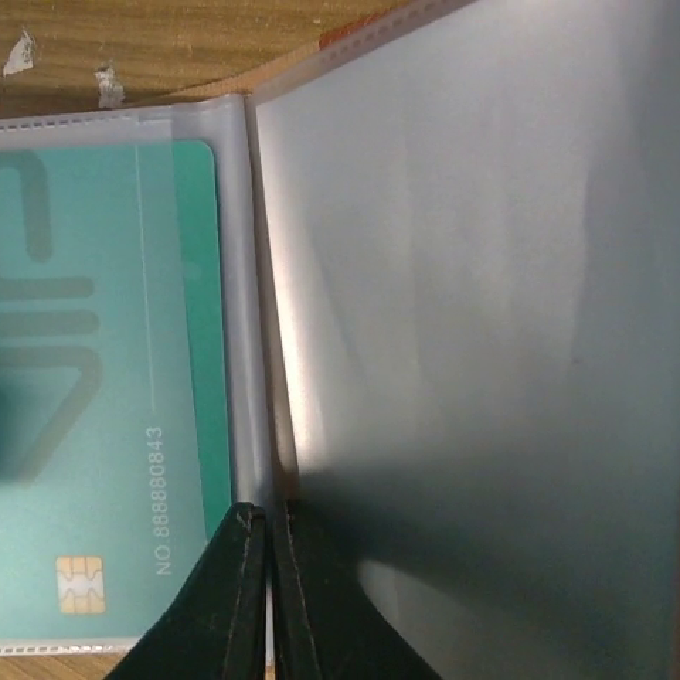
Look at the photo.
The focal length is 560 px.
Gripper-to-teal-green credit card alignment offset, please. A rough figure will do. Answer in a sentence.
Adjust 35 mm to the left and 22 mm up.
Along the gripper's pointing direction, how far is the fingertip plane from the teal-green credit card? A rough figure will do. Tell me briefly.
Approximately 10 mm.
